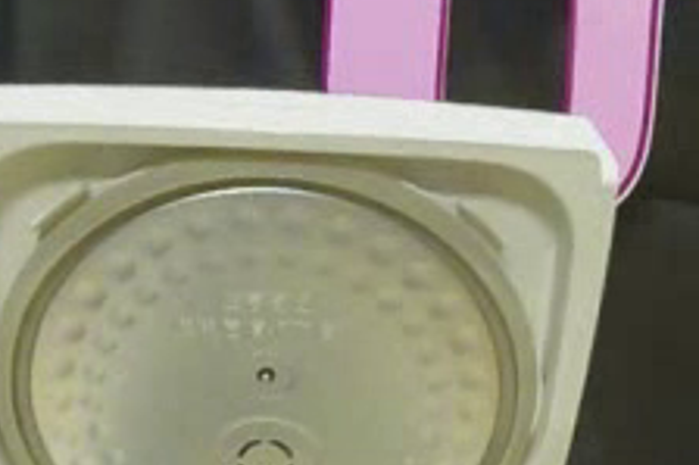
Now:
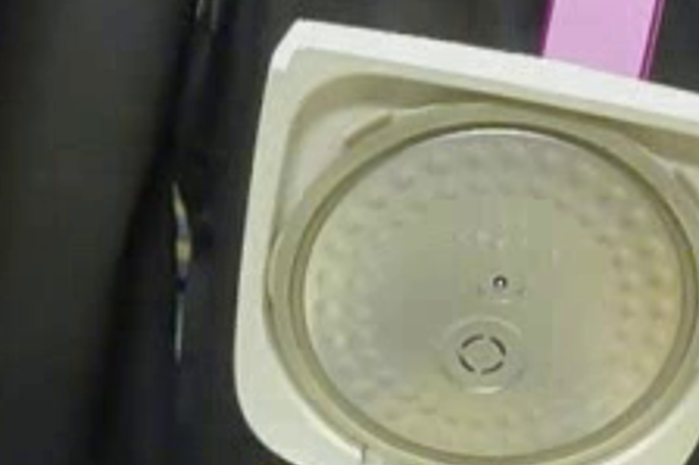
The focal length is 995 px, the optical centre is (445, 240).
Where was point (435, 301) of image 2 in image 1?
[193, 406]
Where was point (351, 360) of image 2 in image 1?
out of view
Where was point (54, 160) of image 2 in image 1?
out of view
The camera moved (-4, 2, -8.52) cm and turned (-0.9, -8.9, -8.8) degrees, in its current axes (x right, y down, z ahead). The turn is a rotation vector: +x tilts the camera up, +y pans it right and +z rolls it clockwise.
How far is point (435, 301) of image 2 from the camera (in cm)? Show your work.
In image 1: (193, 406)
Lens distortion: too large to triangulate
Depth by eye ≈ 44.0 cm
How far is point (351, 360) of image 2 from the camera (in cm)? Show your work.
In image 1: out of view, so can't triangulate
Depth by eye ≈ 45.2 cm
